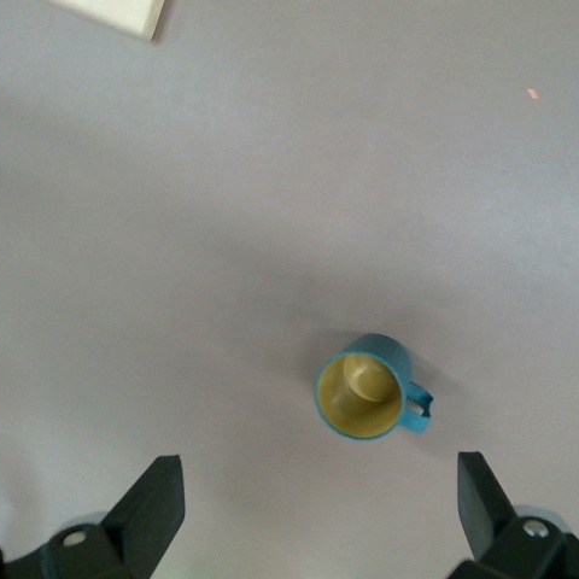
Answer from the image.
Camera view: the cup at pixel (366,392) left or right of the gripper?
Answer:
right
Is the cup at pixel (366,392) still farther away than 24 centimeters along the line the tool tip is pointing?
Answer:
Yes.
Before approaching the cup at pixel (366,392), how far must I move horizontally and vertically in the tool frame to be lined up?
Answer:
2.9 centimeters to the right, 8.2 centimeters down.
